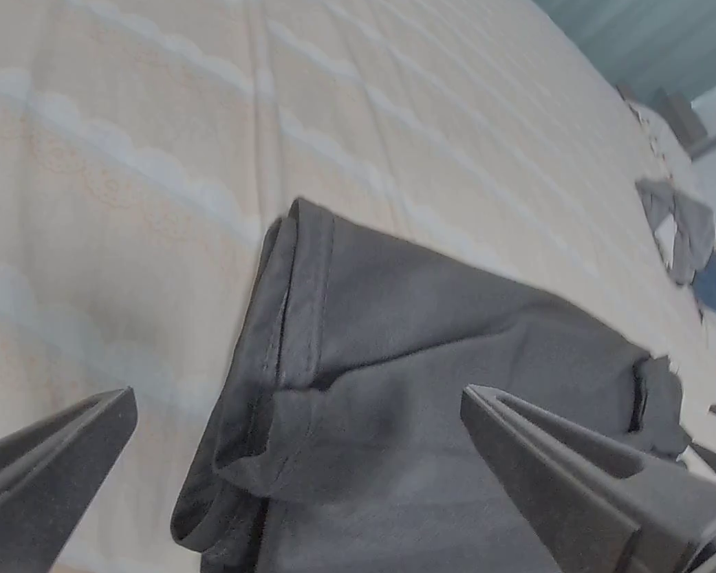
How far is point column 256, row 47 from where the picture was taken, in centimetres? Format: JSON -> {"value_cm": 18.1}
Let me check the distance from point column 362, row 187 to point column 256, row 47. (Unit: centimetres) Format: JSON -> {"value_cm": 11.1}
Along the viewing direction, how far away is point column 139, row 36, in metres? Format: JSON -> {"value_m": 0.139}
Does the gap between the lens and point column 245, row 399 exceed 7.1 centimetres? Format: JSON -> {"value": true}
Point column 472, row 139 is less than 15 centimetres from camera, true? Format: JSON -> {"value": false}
